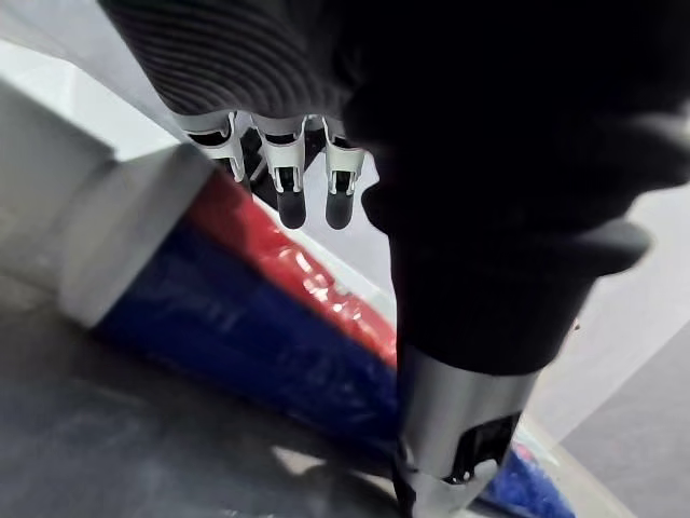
the spot at (320, 462) depth estimate ... 2.6 in
true distance the spot at (238, 242) to the spot at (399, 478) ... 2.6 in
more distant: the spot at (399, 478) or the spot at (332, 42) ... the spot at (399, 478)
